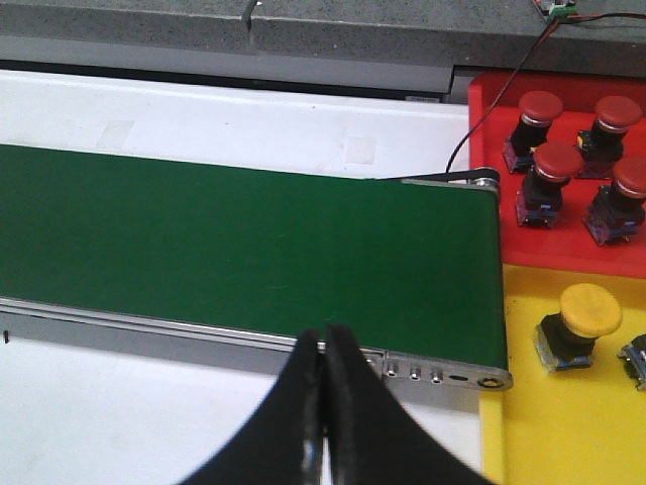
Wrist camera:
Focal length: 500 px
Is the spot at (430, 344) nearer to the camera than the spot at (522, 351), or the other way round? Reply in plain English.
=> the spot at (430, 344)
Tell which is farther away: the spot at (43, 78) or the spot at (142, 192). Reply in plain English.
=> The spot at (43, 78) is farther.
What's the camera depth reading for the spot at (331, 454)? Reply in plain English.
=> Estimated at 0.095 meters.
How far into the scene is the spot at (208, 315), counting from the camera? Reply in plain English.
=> Roughly 0.341 meters from the viewpoint.
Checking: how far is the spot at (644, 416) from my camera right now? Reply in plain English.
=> 0.354 meters from the camera.
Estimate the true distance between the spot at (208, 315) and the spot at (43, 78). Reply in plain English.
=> About 0.467 meters, straight-line.
